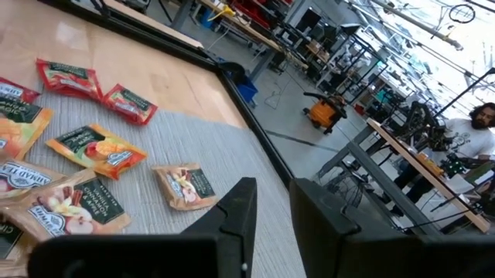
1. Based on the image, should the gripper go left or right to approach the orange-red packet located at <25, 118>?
left
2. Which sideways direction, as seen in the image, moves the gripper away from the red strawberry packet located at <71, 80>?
right
